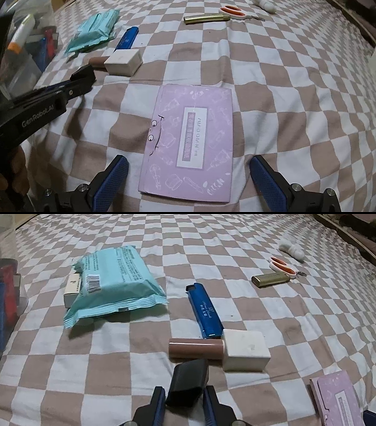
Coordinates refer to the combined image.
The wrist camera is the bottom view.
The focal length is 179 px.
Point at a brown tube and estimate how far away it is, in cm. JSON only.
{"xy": [196, 348], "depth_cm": 14.1}
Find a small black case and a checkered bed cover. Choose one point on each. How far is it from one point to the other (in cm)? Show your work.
Small black case: at (187, 383), depth: about 10.9 cm
Checkered bed cover: at (114, 362), depth: about 14.2 cm
Gap in the image plane: about 6.0 cm
Depth gap = 14.2 - 10.9 = 3.3 cm
Straight-line distance = sqrt(gap in the image plane^2 + depth gap^2) = sqrt(6.0^2 + 3.3^2) = 6.8 cm
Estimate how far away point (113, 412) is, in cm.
11.6
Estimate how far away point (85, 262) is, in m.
0.171
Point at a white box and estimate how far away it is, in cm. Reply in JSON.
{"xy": [244, 354], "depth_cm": 13.4}
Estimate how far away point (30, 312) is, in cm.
17.4
